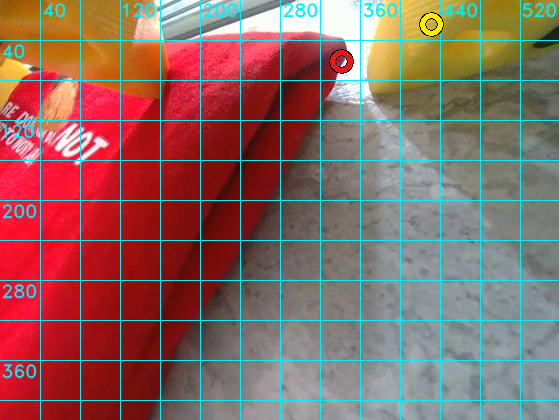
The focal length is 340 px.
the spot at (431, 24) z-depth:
6.1 centimeters
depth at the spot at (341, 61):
9.1 centimeters
